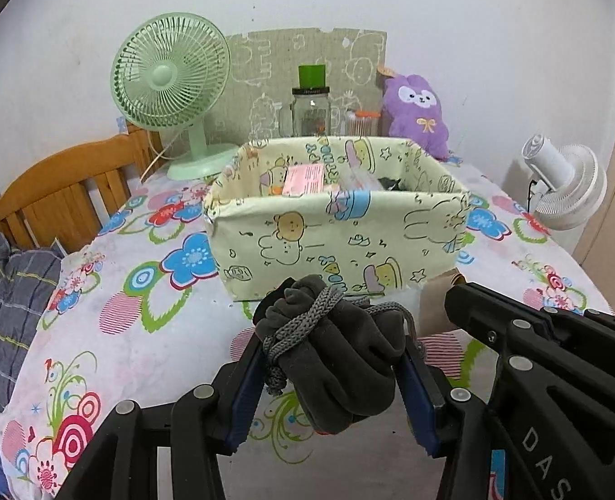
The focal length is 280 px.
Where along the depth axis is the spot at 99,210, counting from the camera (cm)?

68.4 cm

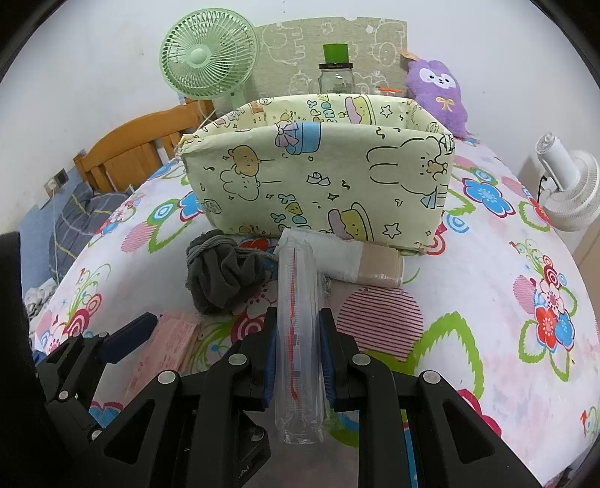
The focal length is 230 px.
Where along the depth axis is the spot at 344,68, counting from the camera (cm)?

34.1 cm

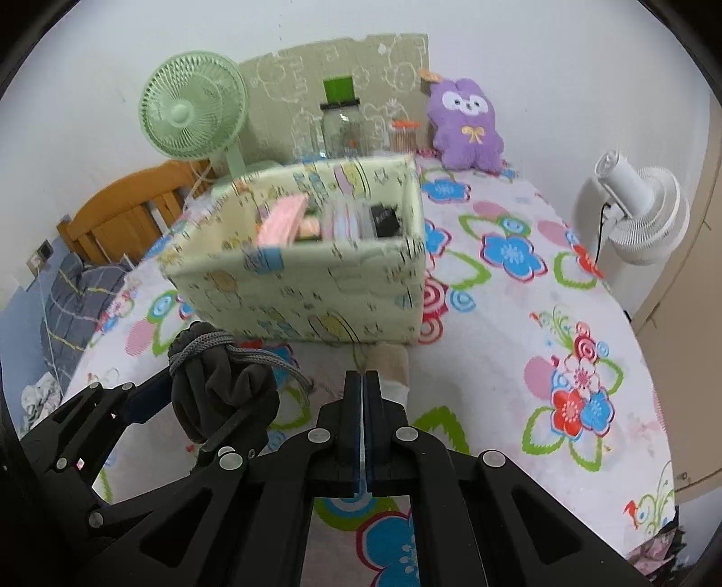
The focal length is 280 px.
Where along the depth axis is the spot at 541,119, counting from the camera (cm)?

43.3 cm

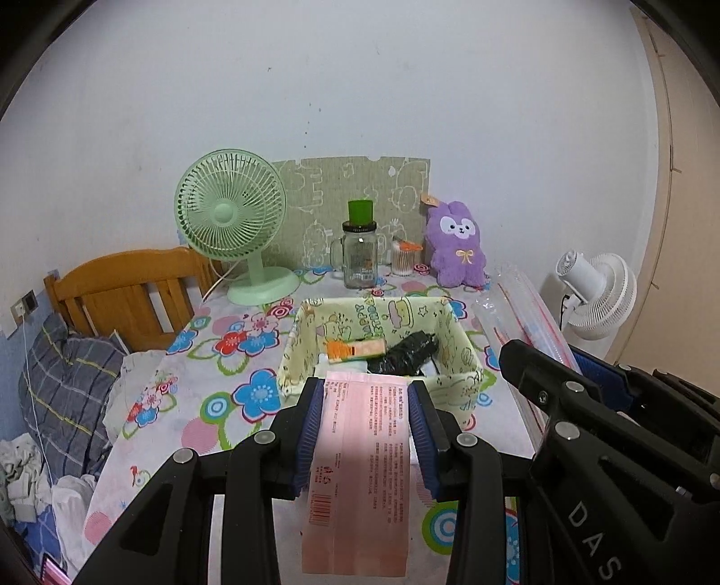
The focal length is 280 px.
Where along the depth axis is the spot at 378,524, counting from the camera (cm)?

8.1 cm

